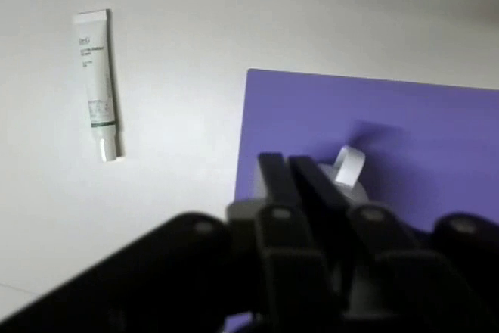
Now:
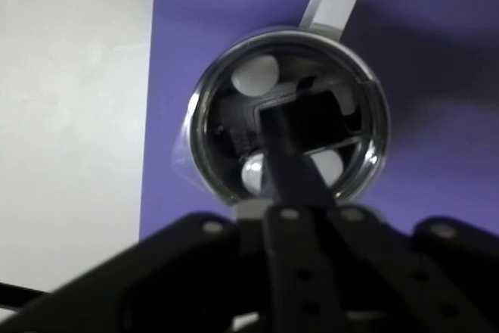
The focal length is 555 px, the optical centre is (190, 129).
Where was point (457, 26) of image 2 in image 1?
[441, 168]
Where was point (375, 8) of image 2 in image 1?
[382, 155]
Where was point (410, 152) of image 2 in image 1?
hidden
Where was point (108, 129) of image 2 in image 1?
hidden
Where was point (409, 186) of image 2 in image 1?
hidden
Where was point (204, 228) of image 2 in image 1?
on the gripper
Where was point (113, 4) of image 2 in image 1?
[214, 144]
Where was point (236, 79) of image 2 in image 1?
hidden
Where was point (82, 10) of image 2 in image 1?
[194, 147]
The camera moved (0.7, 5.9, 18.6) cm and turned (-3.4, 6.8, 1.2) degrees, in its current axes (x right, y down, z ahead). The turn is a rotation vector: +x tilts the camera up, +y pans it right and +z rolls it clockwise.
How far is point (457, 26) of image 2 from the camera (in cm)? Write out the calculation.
In image 1: (441, 168)
Lens distortion: small
Corrected for the turn = (441, 168) rotated by (3.4, -6.8, -1.2) degrees = (365, 130)
Parallax in y = 130 - 26 = 104 px
Pixels from centre = 130 - 129 = 1 px
Depth = (focal length * move down - pixels from centre * move ahead) / parallax = (555 * 5.9 - 1 * 18.6) / 104 = (3274.5 - 18.6) / 104 = 3255.9 / 104 = 31.3 cm
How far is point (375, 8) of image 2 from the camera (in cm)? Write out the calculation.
In image 1: (382, 155)
Lens distortion: small
Corrected for the turn = (382, 155) rotated by (3.4, -6.8, -1.2) degrees = (311, 118)
Parallax in y = 118 - 8 = 110 px
Pixels from centre = 118 - 129 = -11 px
Depth = (focal length * move down - pixels from centre * move ahead) / parallax = (555 * 5.9 - (-11) * 18.6) / 110 = (3274.5 - (-204.6)) / 110 = 3479.1 / 110 = 31.6 cm
